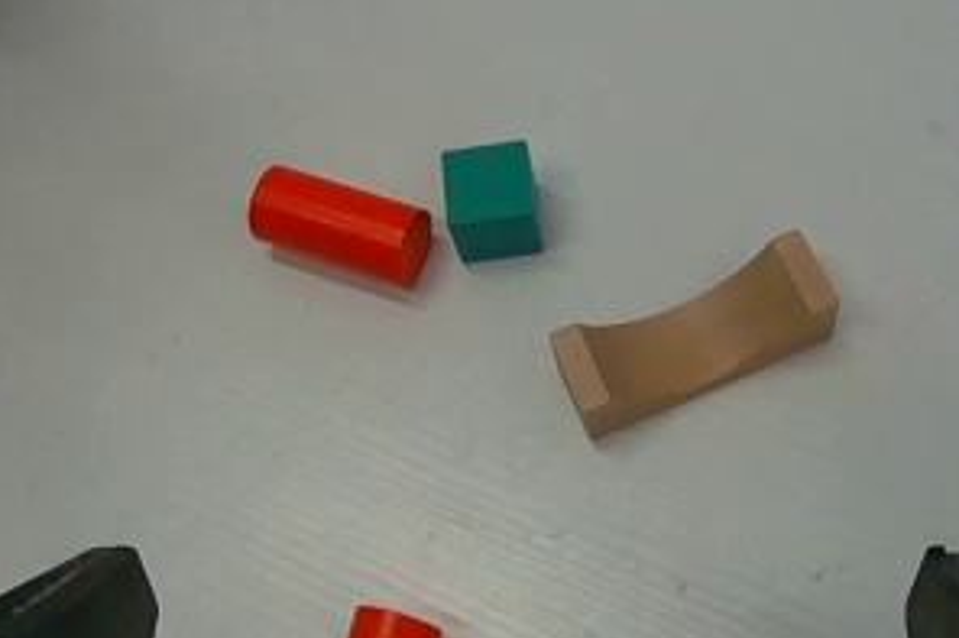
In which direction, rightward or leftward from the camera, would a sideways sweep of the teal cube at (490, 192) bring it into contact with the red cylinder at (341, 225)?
leftward
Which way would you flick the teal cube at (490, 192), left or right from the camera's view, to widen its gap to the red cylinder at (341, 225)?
right
